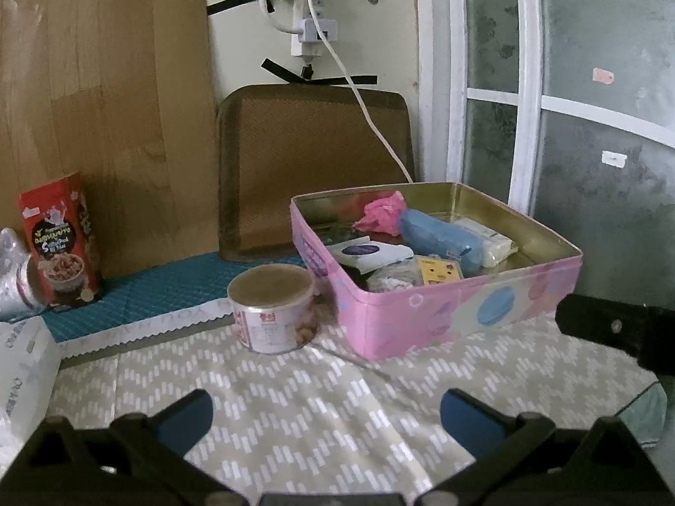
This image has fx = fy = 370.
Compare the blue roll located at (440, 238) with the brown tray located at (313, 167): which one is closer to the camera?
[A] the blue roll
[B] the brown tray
[A] the blue roll
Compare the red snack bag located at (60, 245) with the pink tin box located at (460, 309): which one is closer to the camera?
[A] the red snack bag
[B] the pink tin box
[B] the pink tin box
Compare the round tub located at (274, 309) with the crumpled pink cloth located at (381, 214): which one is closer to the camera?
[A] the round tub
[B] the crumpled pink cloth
[A] the round tub
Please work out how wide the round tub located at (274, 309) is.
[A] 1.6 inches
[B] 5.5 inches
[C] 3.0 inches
[C] 3.0 inches
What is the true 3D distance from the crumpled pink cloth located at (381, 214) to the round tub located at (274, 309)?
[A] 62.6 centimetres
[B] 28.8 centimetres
[B] 28.8 centimetres
